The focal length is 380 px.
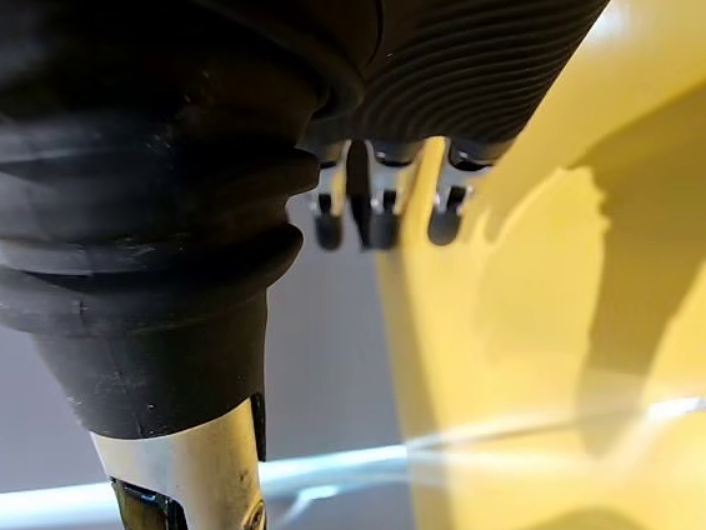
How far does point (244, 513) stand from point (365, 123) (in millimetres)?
95

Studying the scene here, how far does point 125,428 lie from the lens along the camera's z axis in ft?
0.215

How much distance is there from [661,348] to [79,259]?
0.677ft

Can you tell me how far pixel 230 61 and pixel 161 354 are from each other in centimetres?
4.4

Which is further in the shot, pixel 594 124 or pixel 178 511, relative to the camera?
pixel 594 124

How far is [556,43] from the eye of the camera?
0.073 m

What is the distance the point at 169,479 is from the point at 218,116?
0.068 metres

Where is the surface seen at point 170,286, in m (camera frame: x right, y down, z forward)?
(-0.027, 0.003, 0.054)

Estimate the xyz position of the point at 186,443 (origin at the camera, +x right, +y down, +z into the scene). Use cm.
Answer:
(-3.2, 3.4, 6.9)

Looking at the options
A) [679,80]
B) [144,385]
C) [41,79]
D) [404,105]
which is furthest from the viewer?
[679,80]

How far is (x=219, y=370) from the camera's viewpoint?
67 millimetres

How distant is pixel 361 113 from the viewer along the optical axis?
0.286ft

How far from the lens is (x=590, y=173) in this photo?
6.67 inches

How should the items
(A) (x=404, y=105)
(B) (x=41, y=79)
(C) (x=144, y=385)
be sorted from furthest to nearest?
1. (A) (x=404, y=105)
2. (C) (x=144, y=385)
3. (B) (x=41, y=79)

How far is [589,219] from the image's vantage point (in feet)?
0.560

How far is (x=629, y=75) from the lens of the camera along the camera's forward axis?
159mm

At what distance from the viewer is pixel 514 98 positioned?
8.6 centimetres

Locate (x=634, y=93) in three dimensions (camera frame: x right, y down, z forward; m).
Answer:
(0.112, -0.068, 0.160)

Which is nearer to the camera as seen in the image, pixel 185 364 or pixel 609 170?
pixel 185 364

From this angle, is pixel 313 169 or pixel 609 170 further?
pixel 609 170

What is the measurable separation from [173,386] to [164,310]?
0.058 feet

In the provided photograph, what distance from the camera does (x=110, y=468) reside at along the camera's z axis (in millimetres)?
71
